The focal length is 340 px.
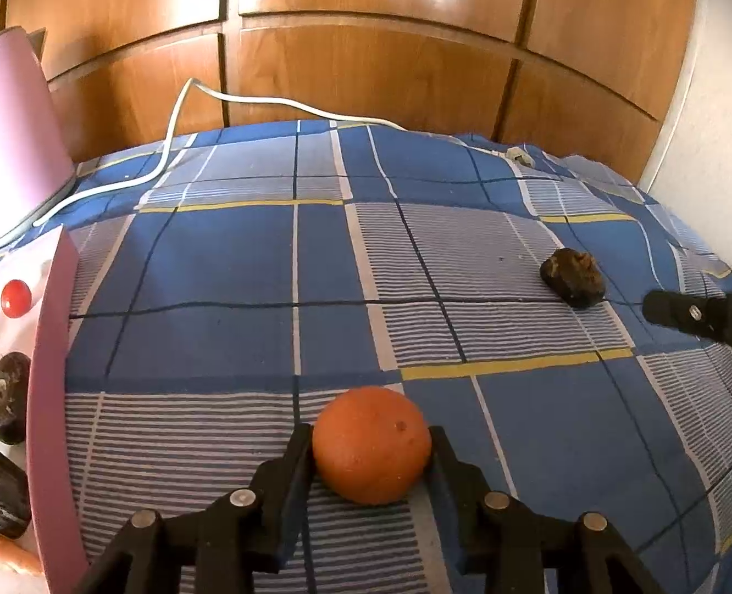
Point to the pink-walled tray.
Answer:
(44, 381)

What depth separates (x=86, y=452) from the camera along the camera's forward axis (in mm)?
93

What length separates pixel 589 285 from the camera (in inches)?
7.28

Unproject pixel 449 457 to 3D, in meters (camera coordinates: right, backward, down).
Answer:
(0.024, -0.087, 0.045)

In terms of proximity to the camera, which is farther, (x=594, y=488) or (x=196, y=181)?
(x=196, y=181)

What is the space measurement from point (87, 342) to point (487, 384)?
0.673 feet

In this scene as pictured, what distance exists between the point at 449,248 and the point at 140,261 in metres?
0.203

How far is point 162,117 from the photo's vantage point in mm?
353

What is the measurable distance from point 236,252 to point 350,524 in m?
0.162

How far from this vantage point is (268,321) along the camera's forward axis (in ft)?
0.519

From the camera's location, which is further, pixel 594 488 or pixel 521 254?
pixel 521 254

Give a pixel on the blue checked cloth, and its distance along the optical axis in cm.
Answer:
(239,272), 18.3 cm

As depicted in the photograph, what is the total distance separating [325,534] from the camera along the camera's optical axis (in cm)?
9.0

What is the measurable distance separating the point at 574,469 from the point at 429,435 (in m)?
0.080

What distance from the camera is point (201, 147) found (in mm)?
328

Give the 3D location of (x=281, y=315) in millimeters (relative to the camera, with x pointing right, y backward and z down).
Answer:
(-42, -163, 9)

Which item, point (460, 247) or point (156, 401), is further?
point (460, 247)

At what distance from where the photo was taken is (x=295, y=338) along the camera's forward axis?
0.153m

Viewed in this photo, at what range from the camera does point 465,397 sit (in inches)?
5.43
